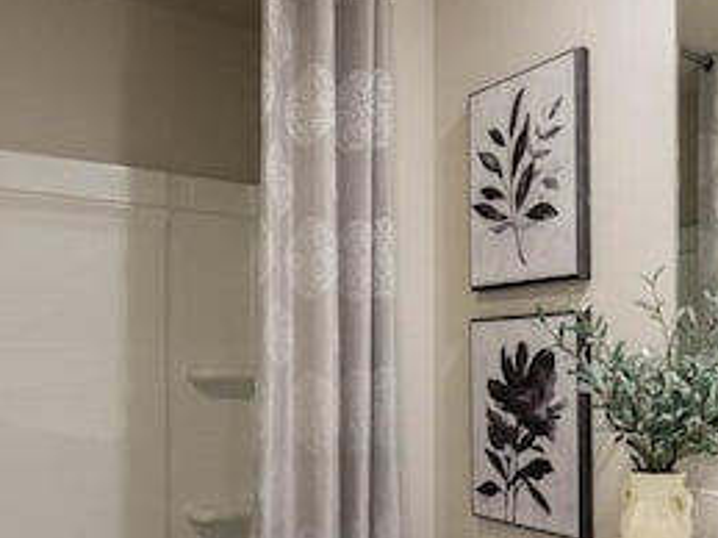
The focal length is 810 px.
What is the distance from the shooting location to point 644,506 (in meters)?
1.28

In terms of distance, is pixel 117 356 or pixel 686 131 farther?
pixel 117 356

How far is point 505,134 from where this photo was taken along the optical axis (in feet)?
6.29

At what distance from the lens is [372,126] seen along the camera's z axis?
2.08 meters

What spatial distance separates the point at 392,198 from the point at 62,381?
123cm

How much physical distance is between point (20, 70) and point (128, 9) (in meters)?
0.41

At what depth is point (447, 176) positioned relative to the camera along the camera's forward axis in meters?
2.18

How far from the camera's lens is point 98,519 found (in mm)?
2622

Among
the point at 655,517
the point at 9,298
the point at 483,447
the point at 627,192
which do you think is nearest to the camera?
the point at 655,517

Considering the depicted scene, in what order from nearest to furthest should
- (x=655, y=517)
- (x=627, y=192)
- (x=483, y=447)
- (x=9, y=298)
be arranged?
(x=655, y=517)
(x=627, y=192)
(x=483, y=447)
(x=9, y=298)

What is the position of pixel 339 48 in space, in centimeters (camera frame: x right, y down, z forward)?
(-3, -55, 215)

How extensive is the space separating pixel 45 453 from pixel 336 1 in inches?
61.8

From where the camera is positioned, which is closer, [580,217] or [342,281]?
[580,217]

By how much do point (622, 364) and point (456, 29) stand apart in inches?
45.8

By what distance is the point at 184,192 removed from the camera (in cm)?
284

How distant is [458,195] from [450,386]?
1.65ft

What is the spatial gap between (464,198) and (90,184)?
1.23 m

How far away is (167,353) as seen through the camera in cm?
278

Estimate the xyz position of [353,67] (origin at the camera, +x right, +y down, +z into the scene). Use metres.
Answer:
(0.00, -0.50, 2.12)

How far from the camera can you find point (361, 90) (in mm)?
2094

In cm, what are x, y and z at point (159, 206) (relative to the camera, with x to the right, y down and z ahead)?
(-62, -19, 280)

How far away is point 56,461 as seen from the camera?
2599 mm
